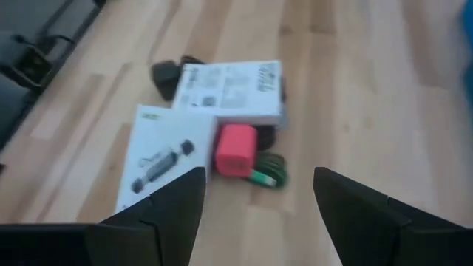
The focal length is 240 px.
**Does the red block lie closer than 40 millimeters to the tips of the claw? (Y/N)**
N

